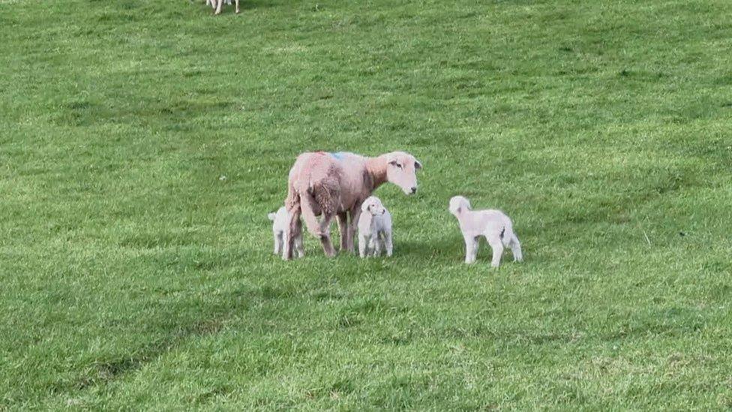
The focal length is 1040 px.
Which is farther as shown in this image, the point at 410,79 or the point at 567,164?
the point at 410,79

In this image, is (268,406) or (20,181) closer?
(268,406)

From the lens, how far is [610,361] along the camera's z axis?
7910 mm

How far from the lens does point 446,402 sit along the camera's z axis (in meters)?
7.27

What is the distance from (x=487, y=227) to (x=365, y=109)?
36.6 ft

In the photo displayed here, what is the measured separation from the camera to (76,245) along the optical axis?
12773 millimetres

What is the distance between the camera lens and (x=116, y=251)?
12.2 m

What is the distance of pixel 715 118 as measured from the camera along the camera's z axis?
765 inches

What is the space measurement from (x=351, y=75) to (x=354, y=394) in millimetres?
17887

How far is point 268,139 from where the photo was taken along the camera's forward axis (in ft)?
63.9

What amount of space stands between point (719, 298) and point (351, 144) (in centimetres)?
1019

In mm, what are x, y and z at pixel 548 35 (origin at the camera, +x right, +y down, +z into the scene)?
(4845, -4517, 27594)

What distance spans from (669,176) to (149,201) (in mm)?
7758

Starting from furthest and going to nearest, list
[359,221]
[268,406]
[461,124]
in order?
[461,124], [359,221], [268,406]

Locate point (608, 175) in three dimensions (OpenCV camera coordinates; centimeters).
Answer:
(370, -46, 1585)

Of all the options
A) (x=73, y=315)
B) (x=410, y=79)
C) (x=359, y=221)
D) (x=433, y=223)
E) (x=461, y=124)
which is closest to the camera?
(x=73, y=315)

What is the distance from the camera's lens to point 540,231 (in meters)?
12.9

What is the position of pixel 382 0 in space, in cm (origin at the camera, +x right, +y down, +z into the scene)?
(53, -641, 3247)

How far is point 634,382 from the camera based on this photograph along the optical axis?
24.5 feet

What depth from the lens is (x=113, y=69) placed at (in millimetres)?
26141

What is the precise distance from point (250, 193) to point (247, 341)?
23.8ft

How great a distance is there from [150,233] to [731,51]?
1694 centimetres

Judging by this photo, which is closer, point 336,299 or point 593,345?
point 593,345
